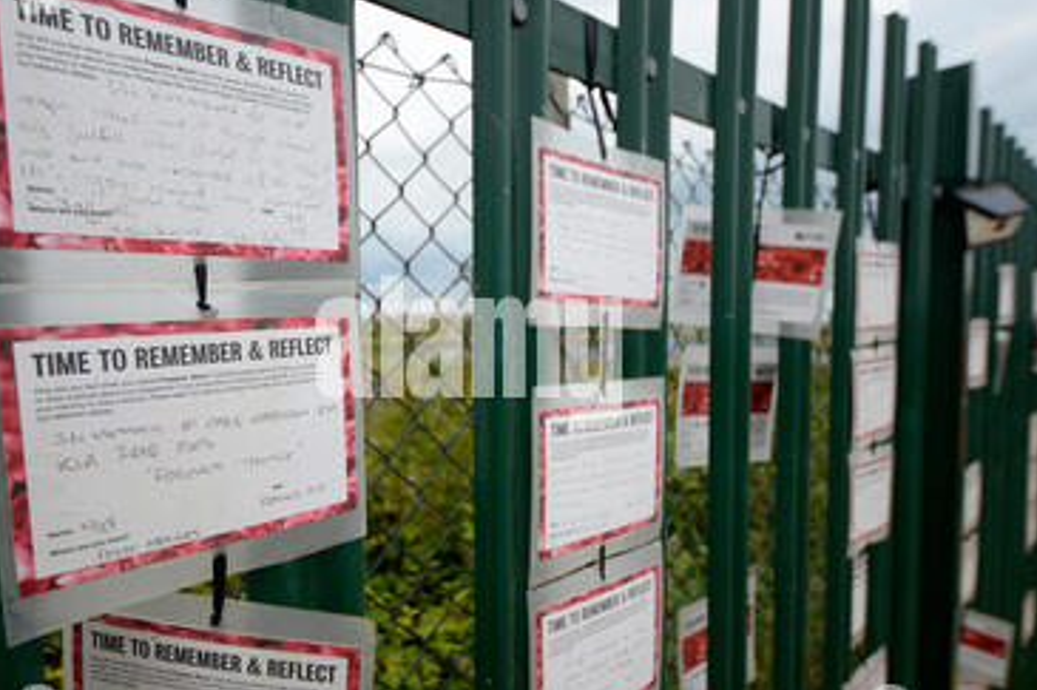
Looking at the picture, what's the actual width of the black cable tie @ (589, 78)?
5 mm

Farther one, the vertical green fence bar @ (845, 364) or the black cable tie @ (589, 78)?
The vertical green fence bar

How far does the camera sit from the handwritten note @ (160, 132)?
469 mm

